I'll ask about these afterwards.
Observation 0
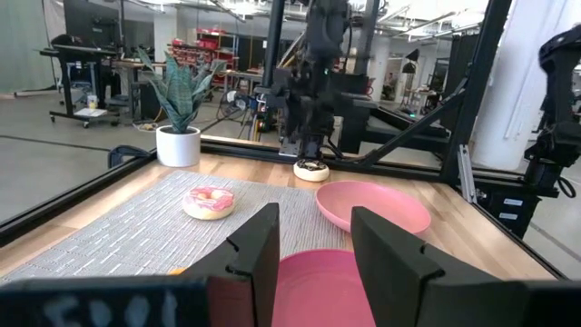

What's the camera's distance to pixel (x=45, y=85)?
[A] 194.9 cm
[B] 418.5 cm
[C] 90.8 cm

B

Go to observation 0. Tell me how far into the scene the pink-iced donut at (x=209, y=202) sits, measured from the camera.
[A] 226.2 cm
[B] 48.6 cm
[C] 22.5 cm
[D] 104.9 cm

B

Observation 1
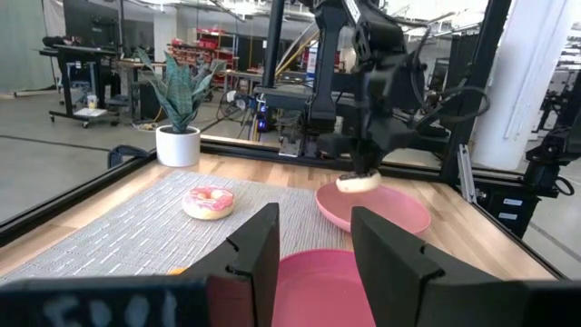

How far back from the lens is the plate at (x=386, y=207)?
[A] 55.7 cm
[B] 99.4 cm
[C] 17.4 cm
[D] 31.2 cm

A

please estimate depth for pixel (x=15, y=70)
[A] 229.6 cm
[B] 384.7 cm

B

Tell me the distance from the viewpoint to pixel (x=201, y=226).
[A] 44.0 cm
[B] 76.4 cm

A

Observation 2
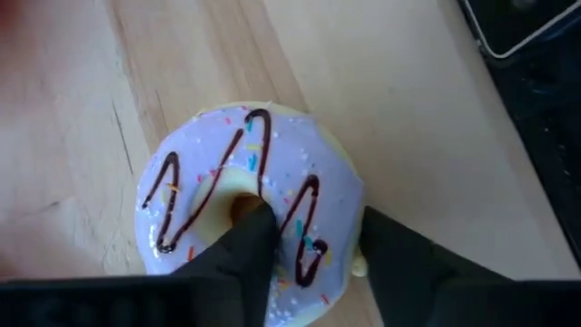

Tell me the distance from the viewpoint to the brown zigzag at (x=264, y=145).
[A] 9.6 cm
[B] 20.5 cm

A

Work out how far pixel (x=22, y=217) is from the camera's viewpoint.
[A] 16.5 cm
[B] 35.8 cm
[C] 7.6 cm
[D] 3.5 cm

A

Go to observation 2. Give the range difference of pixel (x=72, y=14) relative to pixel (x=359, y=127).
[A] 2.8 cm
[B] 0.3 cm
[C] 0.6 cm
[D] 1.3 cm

A

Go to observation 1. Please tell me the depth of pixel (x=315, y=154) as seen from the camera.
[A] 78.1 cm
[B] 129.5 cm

A

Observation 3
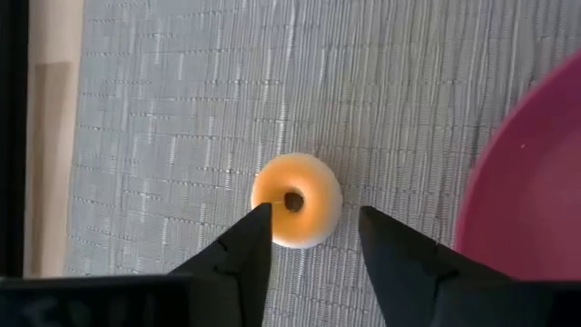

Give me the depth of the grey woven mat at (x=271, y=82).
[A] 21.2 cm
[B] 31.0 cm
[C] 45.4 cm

A

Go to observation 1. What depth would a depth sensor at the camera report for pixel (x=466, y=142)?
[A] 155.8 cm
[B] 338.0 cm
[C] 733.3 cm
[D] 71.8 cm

D

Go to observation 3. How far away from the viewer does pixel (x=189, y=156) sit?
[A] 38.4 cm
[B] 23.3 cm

B

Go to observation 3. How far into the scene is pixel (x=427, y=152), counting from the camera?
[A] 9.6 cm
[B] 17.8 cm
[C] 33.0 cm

B

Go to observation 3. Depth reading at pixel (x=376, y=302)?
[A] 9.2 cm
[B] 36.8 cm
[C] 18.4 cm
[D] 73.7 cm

C

